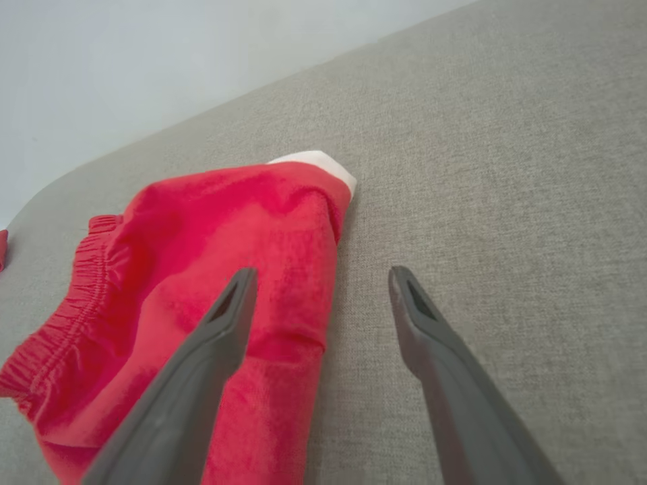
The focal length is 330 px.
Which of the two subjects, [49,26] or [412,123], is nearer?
[412,123]

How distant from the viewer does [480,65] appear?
7.46 inches

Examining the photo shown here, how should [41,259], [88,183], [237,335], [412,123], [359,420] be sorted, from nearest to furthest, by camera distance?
1. [237,335]
2. [359,420]
3. [412,123]
4. [41,259]
5. [88,183]

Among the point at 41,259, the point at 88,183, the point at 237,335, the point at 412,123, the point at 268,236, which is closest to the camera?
the point at 237,335

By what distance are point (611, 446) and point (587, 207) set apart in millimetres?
82

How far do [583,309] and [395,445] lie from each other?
7.9 centimetres

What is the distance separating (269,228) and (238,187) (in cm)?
2.7

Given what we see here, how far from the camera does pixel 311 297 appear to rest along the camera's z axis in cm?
12.7

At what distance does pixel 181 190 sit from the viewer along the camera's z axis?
160 mm

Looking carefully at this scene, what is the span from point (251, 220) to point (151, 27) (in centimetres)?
44.2

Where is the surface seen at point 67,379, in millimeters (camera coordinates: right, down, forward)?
(-108, 58, 137)

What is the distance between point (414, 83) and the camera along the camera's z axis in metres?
0.207

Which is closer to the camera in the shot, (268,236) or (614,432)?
(614,432)

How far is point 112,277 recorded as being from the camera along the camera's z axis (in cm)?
16.3

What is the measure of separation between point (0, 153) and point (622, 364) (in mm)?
994

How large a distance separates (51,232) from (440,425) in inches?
16.13

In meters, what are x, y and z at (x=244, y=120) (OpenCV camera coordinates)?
(-0.068, -0.106, 0.285)

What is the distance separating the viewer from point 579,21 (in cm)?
17.7

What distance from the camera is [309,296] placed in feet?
0.415

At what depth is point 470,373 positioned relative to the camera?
67 millimetres

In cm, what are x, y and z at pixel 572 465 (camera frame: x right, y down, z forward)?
(7.2, 6.5, 9.1)

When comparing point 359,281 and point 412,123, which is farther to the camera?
point 412,123

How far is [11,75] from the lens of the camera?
517 mm
